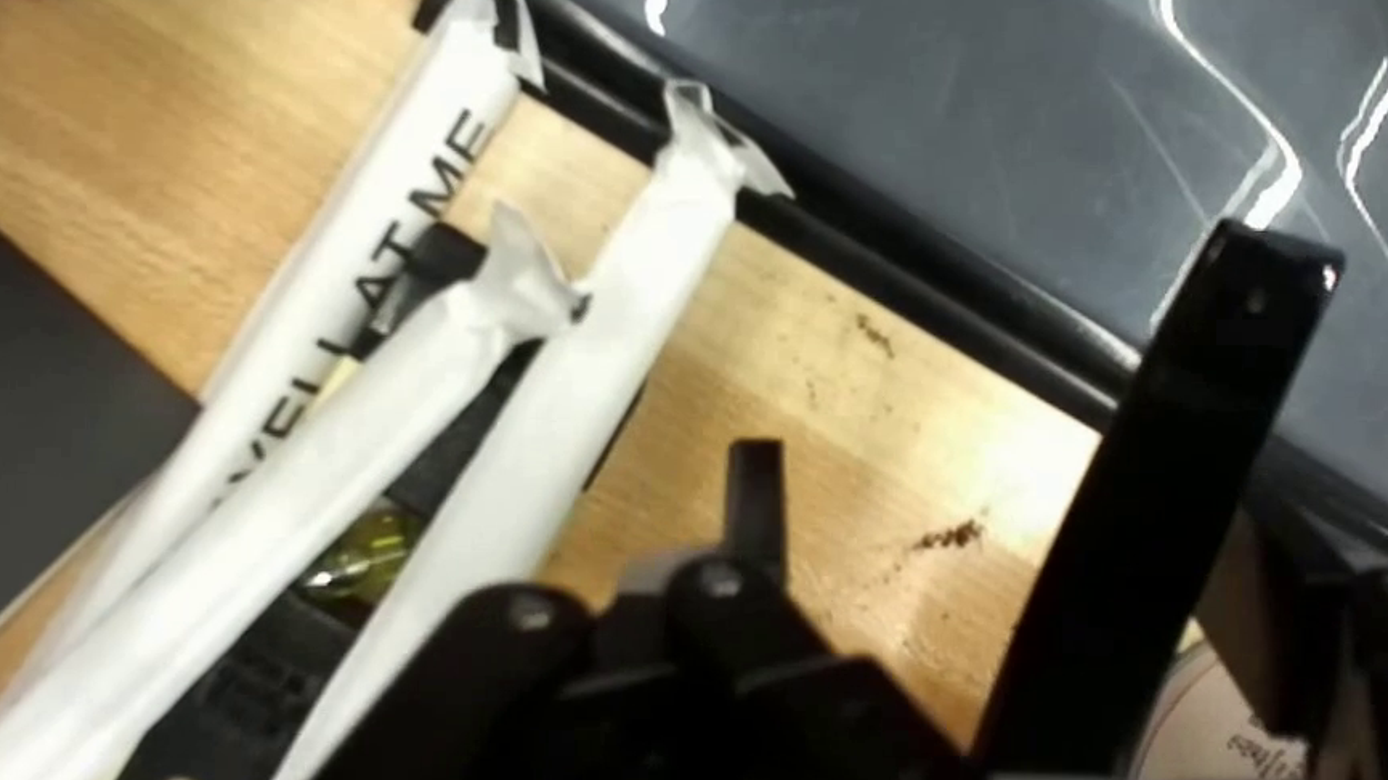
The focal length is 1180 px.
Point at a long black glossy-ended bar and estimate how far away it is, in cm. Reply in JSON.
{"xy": [1149, 514], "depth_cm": 13.5}
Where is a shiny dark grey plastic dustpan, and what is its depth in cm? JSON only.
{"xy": [909, 32], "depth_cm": 20.2}
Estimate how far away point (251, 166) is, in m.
0.189
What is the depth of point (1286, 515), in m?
0.144
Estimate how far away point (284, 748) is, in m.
0.176
